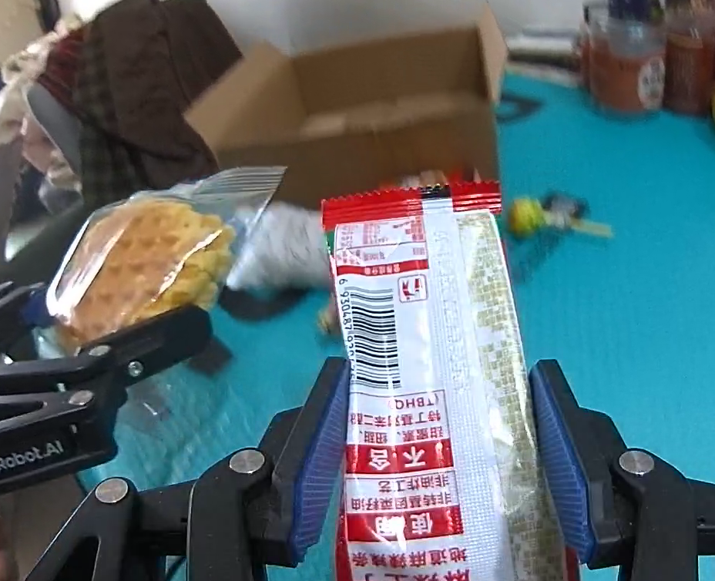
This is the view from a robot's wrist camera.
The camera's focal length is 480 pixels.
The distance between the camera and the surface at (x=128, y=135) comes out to 30.3 inches.
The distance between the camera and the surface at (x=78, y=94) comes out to 28.0 inches.
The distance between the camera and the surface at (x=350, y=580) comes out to 3.8 inches.
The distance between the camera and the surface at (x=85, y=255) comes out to 7.2 inches.
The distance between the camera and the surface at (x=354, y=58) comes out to 20.0 inches.
